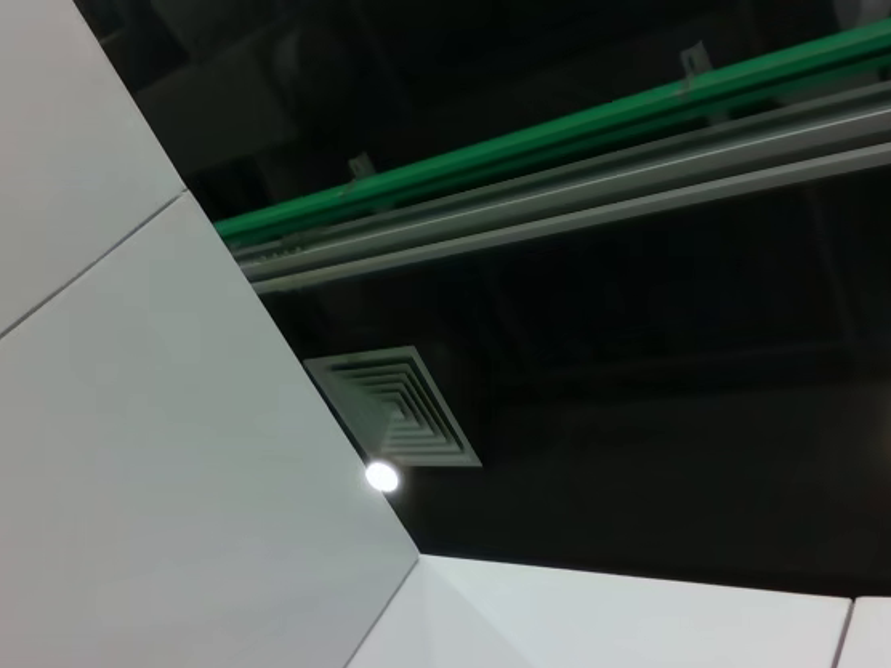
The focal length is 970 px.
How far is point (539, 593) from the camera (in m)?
0.846
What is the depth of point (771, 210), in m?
2.248
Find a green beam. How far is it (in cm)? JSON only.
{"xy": [598, 119], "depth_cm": 205.9}
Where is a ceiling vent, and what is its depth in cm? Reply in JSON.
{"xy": [393, 409], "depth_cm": 334.6}
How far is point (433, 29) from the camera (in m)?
2.293
